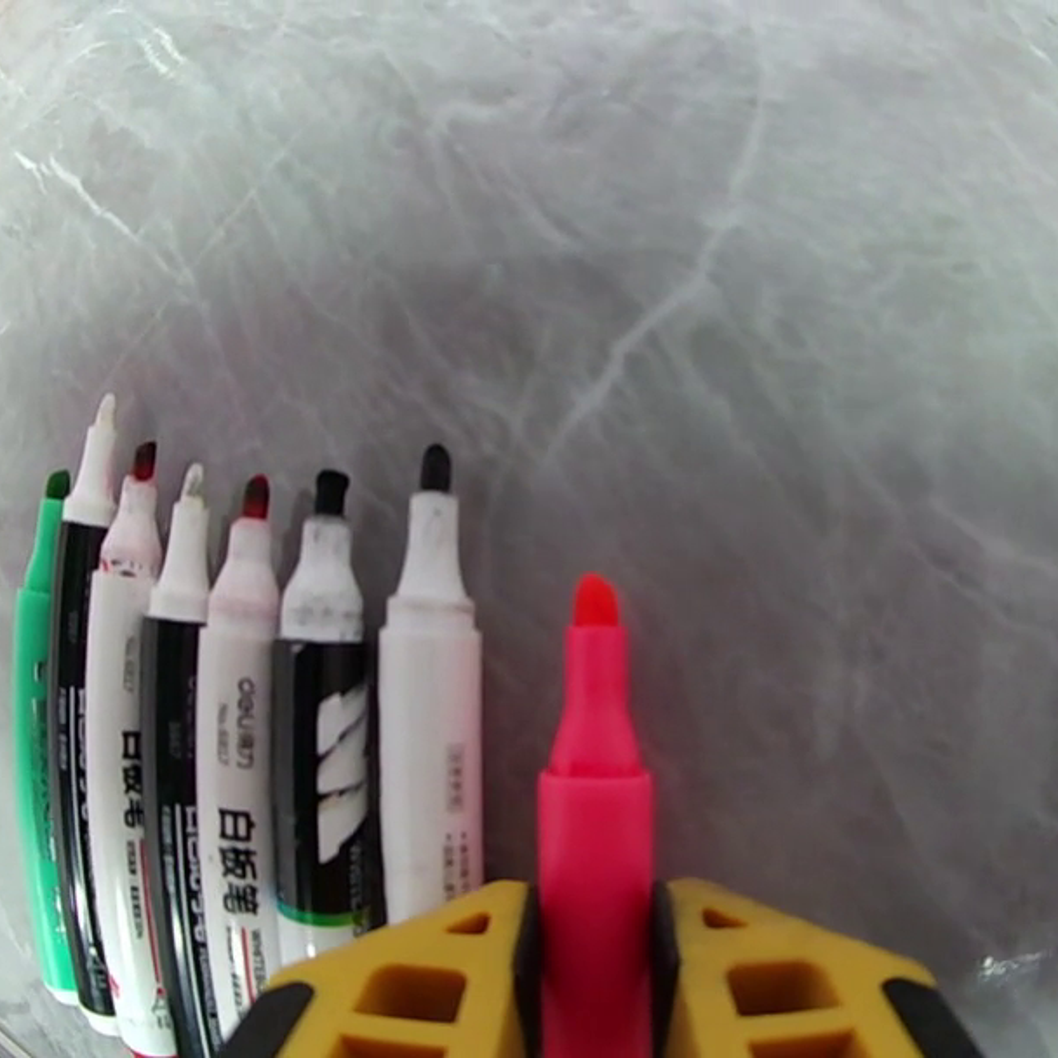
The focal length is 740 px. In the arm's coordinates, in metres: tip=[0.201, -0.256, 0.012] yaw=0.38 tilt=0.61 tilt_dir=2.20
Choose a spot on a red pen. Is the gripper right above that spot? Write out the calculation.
Red pen: at (595, 783)
Going straight down, the gripper lands at: (619, 907)
Error right in the picture ≈ -0.002 m
Error up in the picture ≈ 0.020 m
Picture right, in the arm's axes = (cos(yaw), sin(yaw)) = (cos(0.38), sin(0.38)) = (0.929, 0.371)
Picture up, in the arm's axes = (-sin(yaw), cos(yaw)) = (-0.371, 0.929)
Move = error right * picture right + error up * picture up = -0.002 * (0.929, 0.371) + 0.020 * (-0.371, 0.929) = (-0.009, 0.018) m
New position = tip + move = (0.201, -0.256) + (-0.009, 0.018) = (0.192, -0.238) m
Length of the move = sqrt((-0.009)^2 + 0.018^2) = 0.02012 m
Lined up (within 0.02 m)? 0.02012 >= 0.02, so no
